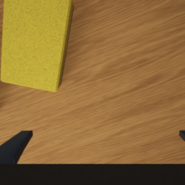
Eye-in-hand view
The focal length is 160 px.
### What is the forward (approach-axis) distance from the jaw tips to the sponge seen at (35, 42), in meters?
0.093 metres

### how far left or right do the fingers have to go to be in line with the sponge seen at (35, 42)
Report lengths in meters.
Left by 0.073 metres

